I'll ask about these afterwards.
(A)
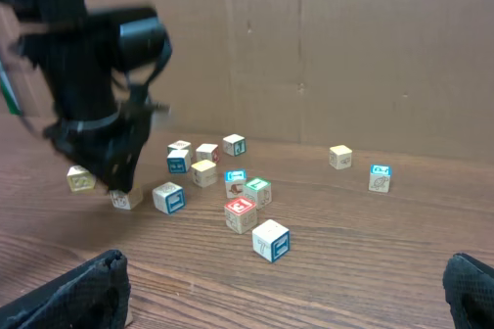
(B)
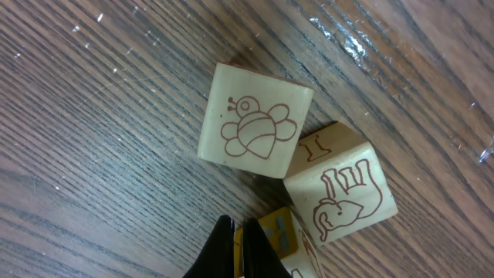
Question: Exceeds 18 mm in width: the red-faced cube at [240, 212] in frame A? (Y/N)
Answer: Y.

